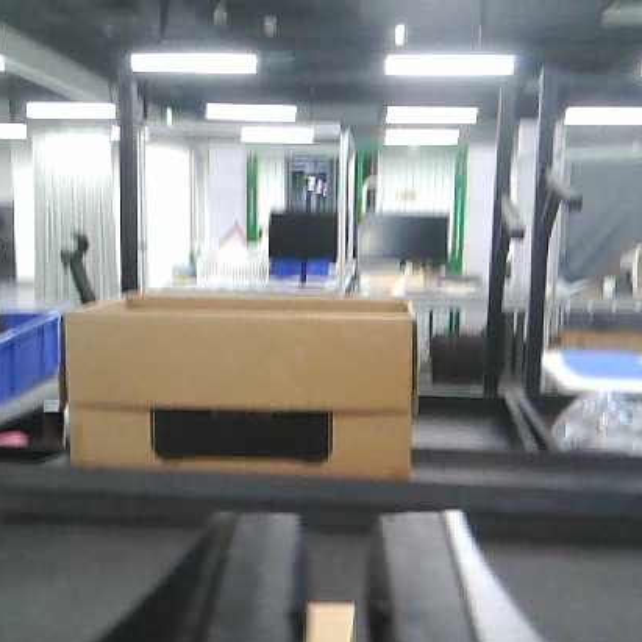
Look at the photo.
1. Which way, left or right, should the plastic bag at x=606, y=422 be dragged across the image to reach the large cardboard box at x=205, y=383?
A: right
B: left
B
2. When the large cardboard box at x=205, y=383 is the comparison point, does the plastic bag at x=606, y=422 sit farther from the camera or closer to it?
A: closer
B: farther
B
